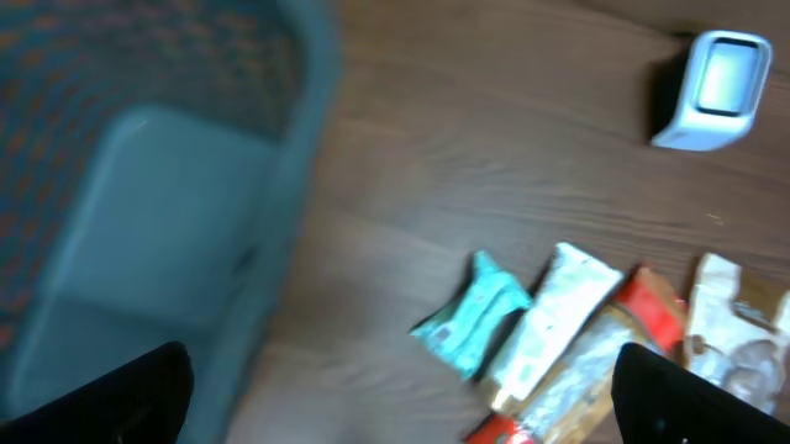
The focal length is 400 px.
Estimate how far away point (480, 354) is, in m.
0.456
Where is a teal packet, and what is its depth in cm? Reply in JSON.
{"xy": [453, 333], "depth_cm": 44.3}
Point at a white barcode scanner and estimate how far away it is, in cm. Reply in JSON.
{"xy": [709, 84], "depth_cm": 45.8}
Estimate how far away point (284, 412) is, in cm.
44.6
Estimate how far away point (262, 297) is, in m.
0.199
